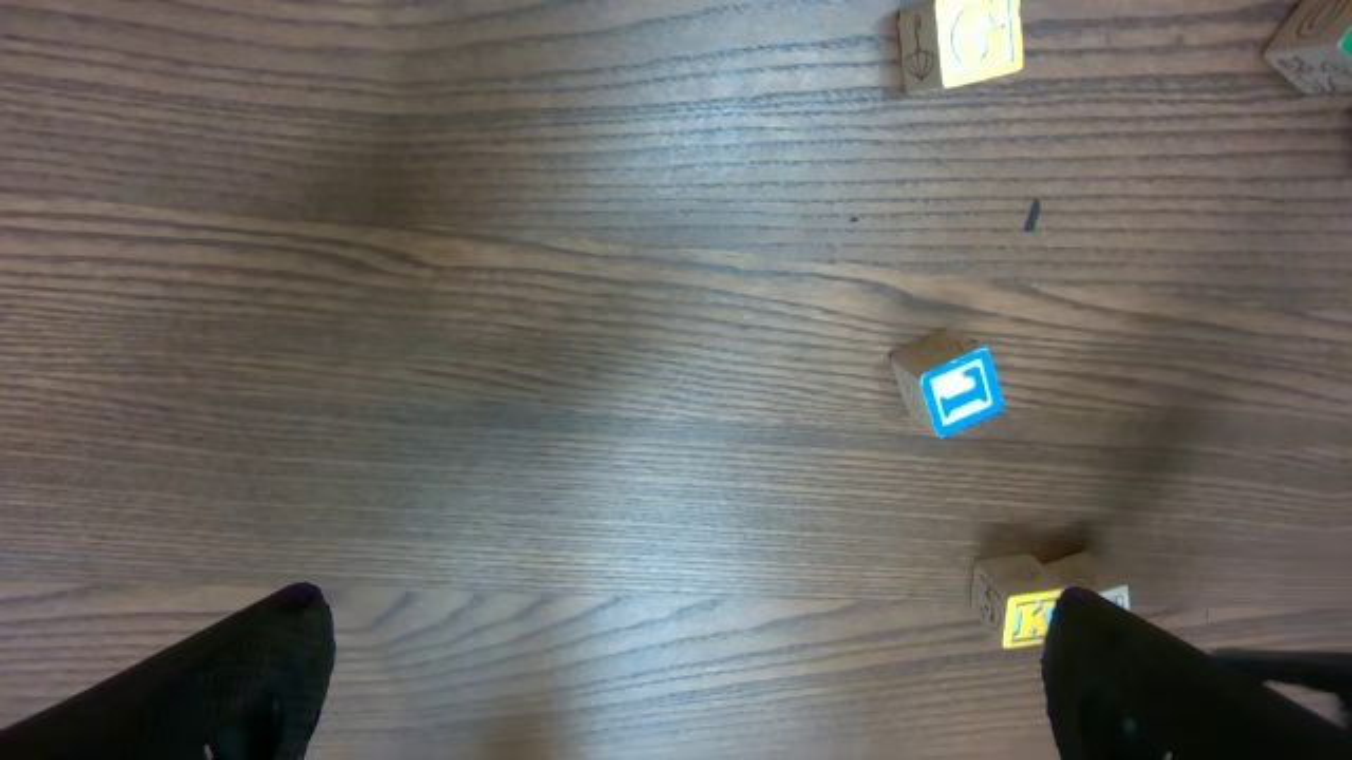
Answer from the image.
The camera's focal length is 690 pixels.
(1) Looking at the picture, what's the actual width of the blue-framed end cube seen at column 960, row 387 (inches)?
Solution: 1.2 inches
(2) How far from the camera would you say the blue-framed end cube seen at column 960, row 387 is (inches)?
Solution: 10.8 inches
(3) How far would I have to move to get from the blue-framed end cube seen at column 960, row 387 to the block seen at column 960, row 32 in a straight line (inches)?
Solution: 5.1 inches
